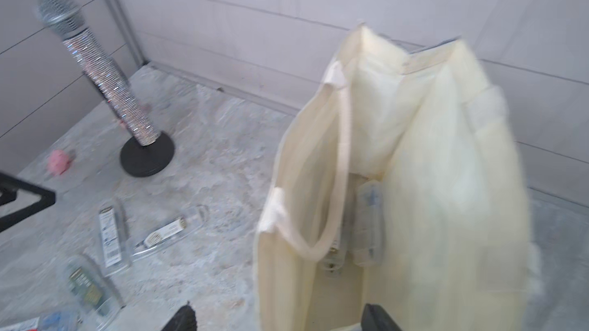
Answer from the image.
Robot hand: nearer to the pale handle strap near [276, 218] or to the tall cream canvas bag near [401, 121]?
The pale handle strap is nearest.

